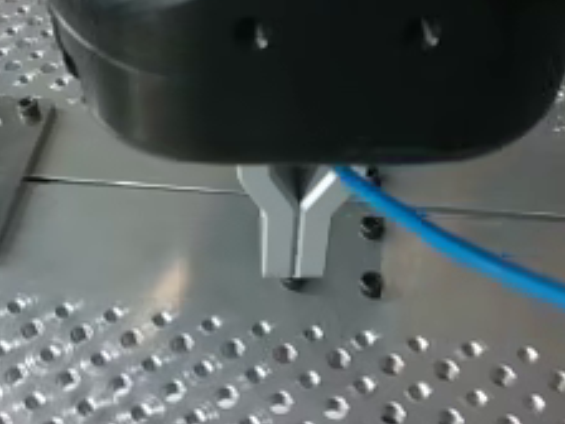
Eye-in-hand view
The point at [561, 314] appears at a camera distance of 31 cm.
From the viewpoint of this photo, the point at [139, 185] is 35 cm away.
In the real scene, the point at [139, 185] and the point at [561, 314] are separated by 19 cm, point to point.
